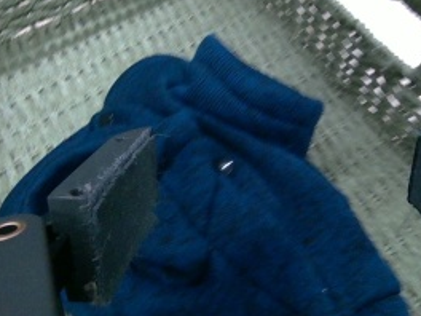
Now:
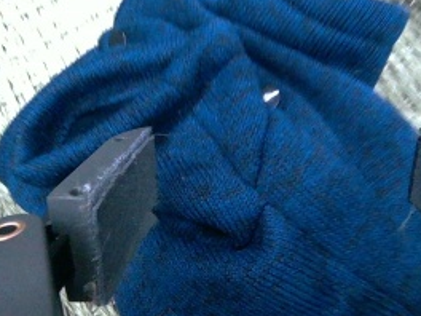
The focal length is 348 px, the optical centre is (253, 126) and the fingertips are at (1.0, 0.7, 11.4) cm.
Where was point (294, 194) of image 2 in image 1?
[233, 241]
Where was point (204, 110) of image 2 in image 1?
[169, 179]
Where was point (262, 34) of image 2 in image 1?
[217, 119]
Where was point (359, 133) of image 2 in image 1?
[291, 194]
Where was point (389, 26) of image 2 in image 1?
[309, 114]
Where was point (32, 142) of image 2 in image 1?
[32, 205]
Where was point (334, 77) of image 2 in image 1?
[271, 151]
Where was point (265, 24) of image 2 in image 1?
[219, 111]
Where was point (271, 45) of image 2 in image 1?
[224, 127]
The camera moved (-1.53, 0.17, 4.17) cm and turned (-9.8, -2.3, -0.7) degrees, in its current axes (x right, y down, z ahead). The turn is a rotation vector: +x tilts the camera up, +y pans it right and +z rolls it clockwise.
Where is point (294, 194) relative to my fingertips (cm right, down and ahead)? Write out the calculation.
Same point in image 1: (233, 241)
Lens distortion: small
Corrected for the turn = (233, 241) rotated by (9.8, 2.3, 0.7) degrees = (247, 178)
Shift in x = 247 - 294 = -47 px
Pixels from centre = 247 - 253 = -6 px
Depth = (focal length * move right - pixels from centre * move ahead) / shift = (348 * (-1.53) - (-6) * 4.17) / (-47) = (-532.44 - (-25.02)) / (-47) = -507.42 / (-47) = 10.8 cm
Right of the camera = (x - centre x) * depth / focal length = (294 - 253) * 10.8 / 348 = 1.3 cm
Down from the camera = (y - centre y) * depth / focal length = (194 - 126) * 10.8 / 348 = 2.1 cm
From the fingertips = (right, down, depth) - fingertips = (1.3, 2.1, 10.8) - (1.0, 0.7, 11.4) = (0.3, 1.4, -0.6) cm
Is that point where the fingertips would close? maybe
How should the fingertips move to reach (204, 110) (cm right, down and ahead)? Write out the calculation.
Same point in image 1: (169, 179)
Lens distortion: small
Corrected for the turn = (169, 179) rotated by (9.8, 2.3, 0.7) degrees = (184, 118)
Shift in x = 184 - 204 = -20 px
Pixels from centre = 184 - 253 = -69 px
Depth = (focal length * move right - pixels from centre * move ahead) / shift = (348 * (-1.53) - (-69) * 4.17) / (-20) = (-532.44 - (-287.73)) / (-20) = -244.71 / (-20) = 12.2 cm
Right of the camera = (x - centre x) * depth / focal length = (204 - 253) * 12.2 / 348 = -1.7 cm
Down from the camera = (y - centre y) * depth / focal length = (110 - 126) * 12.2 / 348 = -0.6 cm
From the fingertips = (right, down, depth) - fingertips = (-1.7, -0.6, 12.2) - (1.0, 0.7, 11.4) = (-2.7, -1.3, 0.8) cm
Is that point where the fingertips would close? maybe
